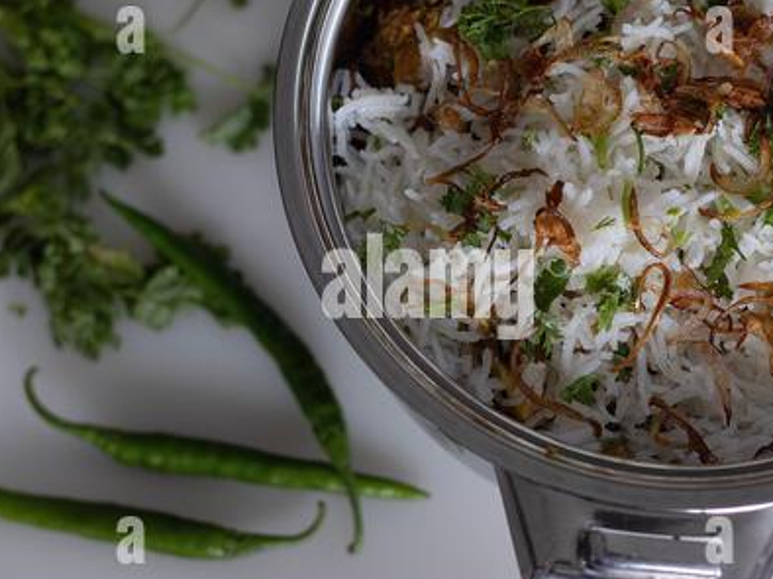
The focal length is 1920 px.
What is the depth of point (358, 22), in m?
0.453
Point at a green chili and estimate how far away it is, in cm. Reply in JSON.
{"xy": [214, 460], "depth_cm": 50.4}
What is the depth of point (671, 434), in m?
0.422
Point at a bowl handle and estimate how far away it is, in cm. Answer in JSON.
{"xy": [640, 540], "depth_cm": 41.3}
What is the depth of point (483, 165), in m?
0.429
